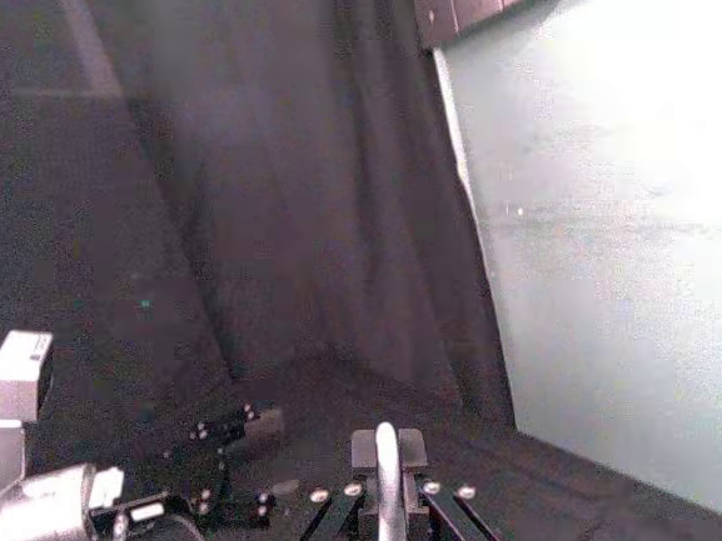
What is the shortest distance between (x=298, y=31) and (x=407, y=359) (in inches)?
24.40

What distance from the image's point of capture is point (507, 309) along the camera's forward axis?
3.006 ft

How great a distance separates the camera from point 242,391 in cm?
82.3

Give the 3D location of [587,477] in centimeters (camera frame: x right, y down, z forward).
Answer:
(19.9, 18.2, 43.6)

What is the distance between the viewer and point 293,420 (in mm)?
682

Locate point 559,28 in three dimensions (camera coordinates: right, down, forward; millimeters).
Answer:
(272, -333, 667)

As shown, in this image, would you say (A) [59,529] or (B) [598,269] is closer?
(A) [59,529]

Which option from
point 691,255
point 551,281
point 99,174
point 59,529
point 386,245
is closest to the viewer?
point 59,529

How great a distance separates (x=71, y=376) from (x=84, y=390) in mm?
29

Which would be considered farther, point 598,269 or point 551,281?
point 551,281

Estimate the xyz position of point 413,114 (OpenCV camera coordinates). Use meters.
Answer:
(0.091, -0.273, 0.853)

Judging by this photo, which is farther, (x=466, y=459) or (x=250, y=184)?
(x=250, y=184)

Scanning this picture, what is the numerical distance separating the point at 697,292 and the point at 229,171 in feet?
2.30

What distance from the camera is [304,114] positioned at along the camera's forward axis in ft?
2.73

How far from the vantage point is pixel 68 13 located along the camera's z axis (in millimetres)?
682

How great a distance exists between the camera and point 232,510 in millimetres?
357

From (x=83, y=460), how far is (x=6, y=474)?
1.668 feet

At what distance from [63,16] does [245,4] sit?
265mm

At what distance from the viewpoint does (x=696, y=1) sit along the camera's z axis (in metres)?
0.54

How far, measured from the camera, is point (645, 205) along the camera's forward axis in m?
0.65

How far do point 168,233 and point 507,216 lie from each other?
565mm

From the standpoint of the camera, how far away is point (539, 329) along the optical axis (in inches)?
34.20

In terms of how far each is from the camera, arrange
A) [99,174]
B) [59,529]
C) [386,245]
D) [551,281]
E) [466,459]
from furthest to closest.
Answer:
[386,245], [551,281], [99,174], [466,459], [59,529]
